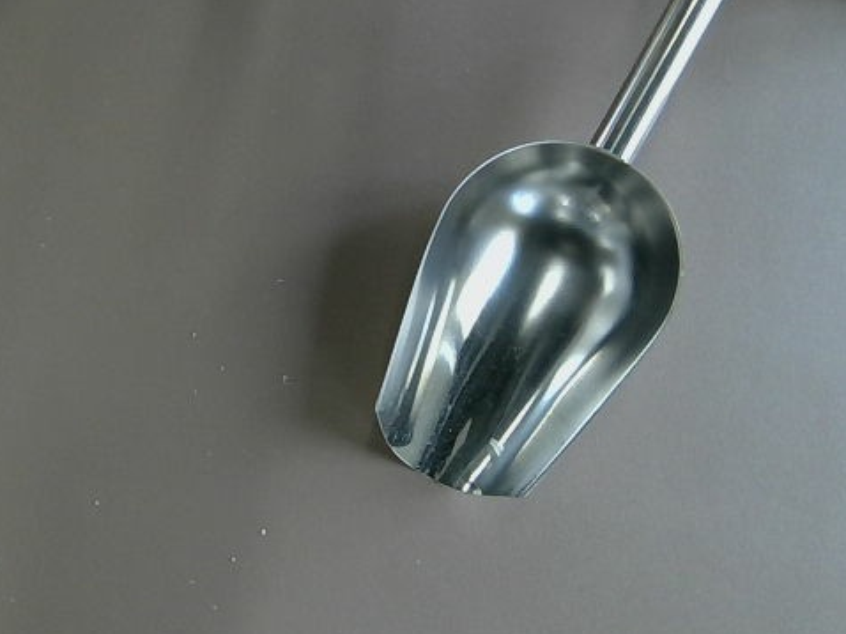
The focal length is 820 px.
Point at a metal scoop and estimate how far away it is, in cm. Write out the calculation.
Location: (546, 286)
Edges: (475, 171), (678, 260)
Apparent span = sqrt((678 - 475)^2 + (260 - 171)^2) = 222 px
True span: about 8.5 cm
Depth = focal length * true span / apparent span = 820 * 8.5 / 222 = 31.4 cm
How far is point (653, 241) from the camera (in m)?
0.319
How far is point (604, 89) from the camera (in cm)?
37.4
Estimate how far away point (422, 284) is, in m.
0.325
